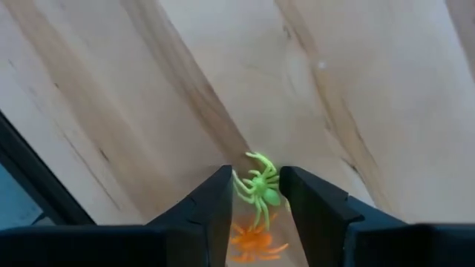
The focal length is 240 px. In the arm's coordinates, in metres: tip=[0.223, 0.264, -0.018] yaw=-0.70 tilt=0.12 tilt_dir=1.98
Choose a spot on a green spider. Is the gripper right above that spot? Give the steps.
Green spider: pixel (258, 188)
Going straight down, the gripper lands at: (265, 174)
Error right in the picture ≈ -0.003 m
Error up in the picture ≈ -0.001 m
Picture right, in the arm's axes = (cos(yaw), sin(yaw)) = (cos(-0.70), sin(-0.70)) = (0.765, -0.644)
Picture up, in the arm's axes = (-sin(yaw), cos(yaw)) = (0.644, 0.765)
Move = error right * picture right + error up * picture up = -0.003 * (0.765, -0.644) + (-0.001) * (0.644, 0.765) = (-0.003, 0.001) m
New position = tip + move = (0.223, 0.264) + (-0.003, 0.001) = (0.220, 0.265) m
Length of the move = sqrt((-0.003)^2 + 0.001^2) = 0.003 m
Lined up (within 0.02 m)? 0.003 < 0.02, so yes
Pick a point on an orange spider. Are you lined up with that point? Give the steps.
Orange spider: pixel (252, 241)
Going straight down, the gripper lands at: (265, 174)
Error right in the picture ≈ -0.005 m
Error up in the picture ≈ -0.029 m
Picture right, in the arm's axes = (cos(yaw), sin(yaw)) = (cos(-0.70), sin(-0.70)) = (0.765, -0.644)
Picture up, in the arm's axes = (-sin(yaw), cos(yaw)) = (0.644, 0.765)
Move = error right * picture right + error up * picture up = -0.005 * (0.765, -0.644) + (-0.029) * (0.644, 0.765) = (-0.023, -0.019) m
New position = tip + move = (0.223, 0.264) + (-0.023, -0.019) = (0.200, 0.245) m
Length of the move = sqrt((-0.023)^2 + (-0.019)^2) = 0.030 m
Lined up (within 0.02 m)? 0.030 >= 0.02, so no
